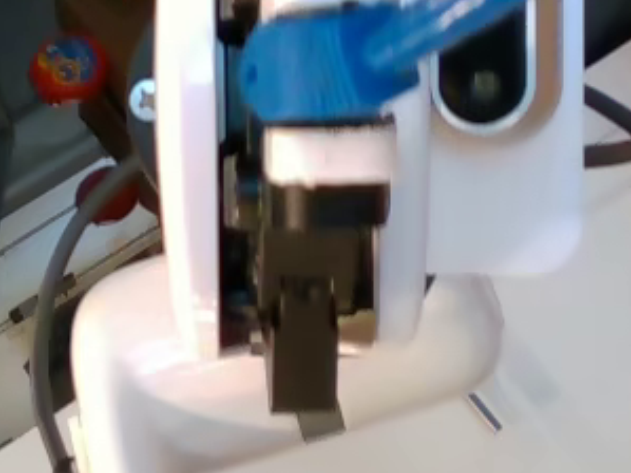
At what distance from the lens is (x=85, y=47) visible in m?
3.756

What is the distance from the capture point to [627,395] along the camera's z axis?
5.570ft

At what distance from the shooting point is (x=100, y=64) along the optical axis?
3.767 metres

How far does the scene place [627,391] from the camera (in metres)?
1.701

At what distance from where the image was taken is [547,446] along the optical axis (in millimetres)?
1673

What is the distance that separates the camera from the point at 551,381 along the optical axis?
1710 millimetres

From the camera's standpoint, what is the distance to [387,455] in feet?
5.509
